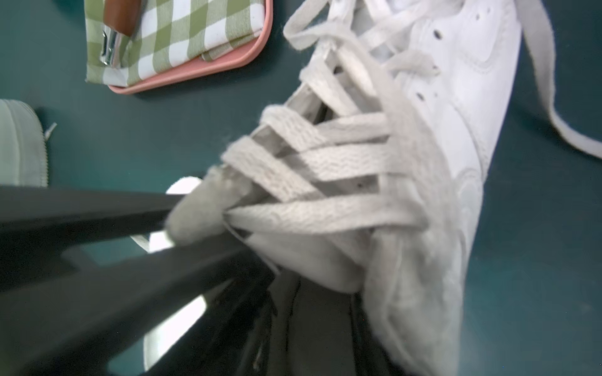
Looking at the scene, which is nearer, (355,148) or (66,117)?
(355,148)

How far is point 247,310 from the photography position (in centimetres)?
6.8

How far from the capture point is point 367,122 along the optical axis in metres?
0.065

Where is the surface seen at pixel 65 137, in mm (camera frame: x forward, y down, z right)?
(306, -64, -346)

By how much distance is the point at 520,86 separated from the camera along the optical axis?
0.122m

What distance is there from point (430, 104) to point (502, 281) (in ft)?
0.388

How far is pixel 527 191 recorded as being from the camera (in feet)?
0.400

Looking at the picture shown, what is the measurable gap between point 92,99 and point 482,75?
41.1cm

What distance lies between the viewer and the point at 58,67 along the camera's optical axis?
1.027 ft

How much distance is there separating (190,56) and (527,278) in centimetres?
29.3

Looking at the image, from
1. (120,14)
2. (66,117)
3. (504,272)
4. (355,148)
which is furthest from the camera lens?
(66,117)

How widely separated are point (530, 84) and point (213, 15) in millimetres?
234

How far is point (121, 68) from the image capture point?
228 millimetres

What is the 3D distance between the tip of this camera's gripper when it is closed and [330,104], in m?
0.080

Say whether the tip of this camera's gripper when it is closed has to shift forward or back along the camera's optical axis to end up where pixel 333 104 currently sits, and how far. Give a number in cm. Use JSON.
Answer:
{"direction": "back", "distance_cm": 2.5}

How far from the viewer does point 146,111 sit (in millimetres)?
241

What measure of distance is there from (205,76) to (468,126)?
0.722 ft

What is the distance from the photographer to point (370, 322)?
0.063 m

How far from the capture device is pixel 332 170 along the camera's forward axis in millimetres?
64

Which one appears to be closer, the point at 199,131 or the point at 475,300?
the point at 475,300

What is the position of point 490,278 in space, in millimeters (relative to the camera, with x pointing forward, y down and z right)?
(128, 53, 114)

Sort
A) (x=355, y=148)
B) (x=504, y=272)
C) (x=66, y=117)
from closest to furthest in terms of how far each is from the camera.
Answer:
(x=355, y=148), (x=504, y=272), (x=66, y=117)

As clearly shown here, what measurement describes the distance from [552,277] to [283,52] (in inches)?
8.94

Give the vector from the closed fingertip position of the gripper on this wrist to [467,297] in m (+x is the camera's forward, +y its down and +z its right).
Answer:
(0.037, 0.015, 0.103)

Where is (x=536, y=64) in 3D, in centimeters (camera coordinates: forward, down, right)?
(11.9, -6.4, 13.2)

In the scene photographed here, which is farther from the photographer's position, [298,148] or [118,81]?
[118,81]

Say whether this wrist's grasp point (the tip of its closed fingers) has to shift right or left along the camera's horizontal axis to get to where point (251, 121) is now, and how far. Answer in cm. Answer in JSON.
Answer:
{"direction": "left", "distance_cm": 4.7}
